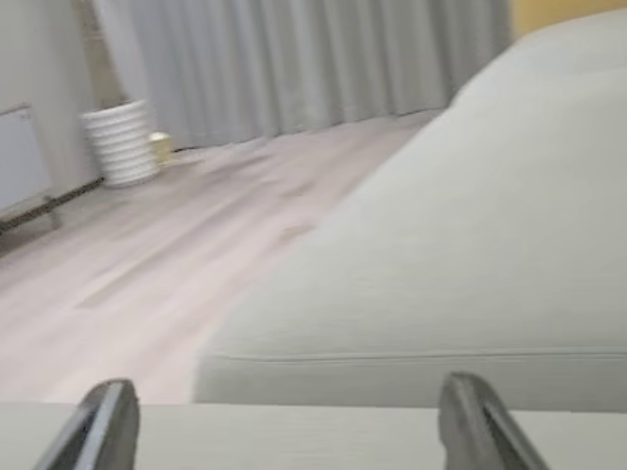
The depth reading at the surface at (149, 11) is 13.8 ft.
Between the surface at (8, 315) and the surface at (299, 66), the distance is 7.8 ft.
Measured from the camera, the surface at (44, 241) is 9.3 ft away.
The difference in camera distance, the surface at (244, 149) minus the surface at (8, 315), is 6.2 ft.
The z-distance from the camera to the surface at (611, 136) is 3.0 ft.
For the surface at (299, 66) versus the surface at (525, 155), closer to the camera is the surface at (525, 155).
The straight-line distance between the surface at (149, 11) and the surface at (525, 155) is 12.1 ft.
